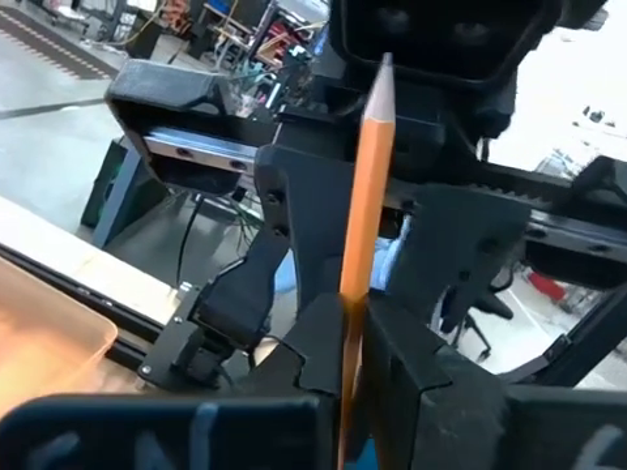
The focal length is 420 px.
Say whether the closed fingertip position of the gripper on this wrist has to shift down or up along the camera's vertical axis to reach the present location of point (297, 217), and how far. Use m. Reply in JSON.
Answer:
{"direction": "up", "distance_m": 0.026}

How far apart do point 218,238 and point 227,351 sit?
220.8 centimetres

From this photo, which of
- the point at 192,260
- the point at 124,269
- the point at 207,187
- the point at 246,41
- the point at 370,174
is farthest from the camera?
the point at 246,41

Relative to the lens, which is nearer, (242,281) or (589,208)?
(589,208)

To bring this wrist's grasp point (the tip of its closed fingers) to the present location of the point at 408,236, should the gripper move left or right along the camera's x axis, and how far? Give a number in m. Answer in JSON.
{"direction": "right", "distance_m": 0.022}

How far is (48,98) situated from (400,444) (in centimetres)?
390.2

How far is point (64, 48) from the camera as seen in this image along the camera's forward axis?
4574mm

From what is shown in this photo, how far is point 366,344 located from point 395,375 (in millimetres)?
17

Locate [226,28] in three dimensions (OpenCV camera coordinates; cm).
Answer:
(-80.1, -190.6, 389.8)

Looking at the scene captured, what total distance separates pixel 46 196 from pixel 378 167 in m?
2.555

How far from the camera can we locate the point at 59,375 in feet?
1.502

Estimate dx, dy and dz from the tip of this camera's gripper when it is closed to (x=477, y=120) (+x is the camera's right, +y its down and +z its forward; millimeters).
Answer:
(45, -59, 32)

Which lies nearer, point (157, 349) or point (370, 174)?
point (370, 174)

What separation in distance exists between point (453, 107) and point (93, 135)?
350.9 centimetres

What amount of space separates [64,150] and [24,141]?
225 millimetres

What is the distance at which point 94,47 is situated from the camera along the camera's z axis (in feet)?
15.927

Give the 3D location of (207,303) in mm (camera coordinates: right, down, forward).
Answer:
(-123, 79, 489)

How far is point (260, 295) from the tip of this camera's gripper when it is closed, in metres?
0.380

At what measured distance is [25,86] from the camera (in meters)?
3.191

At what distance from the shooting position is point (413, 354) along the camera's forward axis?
7.0 centimetres

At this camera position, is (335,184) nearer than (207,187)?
Yes

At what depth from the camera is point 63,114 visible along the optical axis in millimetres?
3175

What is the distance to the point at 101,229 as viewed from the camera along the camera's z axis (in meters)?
1.990

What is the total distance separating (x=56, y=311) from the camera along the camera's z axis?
502 mm

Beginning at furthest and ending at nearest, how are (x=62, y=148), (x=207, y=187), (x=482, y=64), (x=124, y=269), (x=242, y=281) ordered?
(x=62, y=148) > (x=124, y=269) > (x=242, y=281) > (x=207, y=187) > (x=482, y=64)

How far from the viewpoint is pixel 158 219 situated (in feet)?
8.090

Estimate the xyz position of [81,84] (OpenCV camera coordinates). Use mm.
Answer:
(-2138, -1390, 3889)
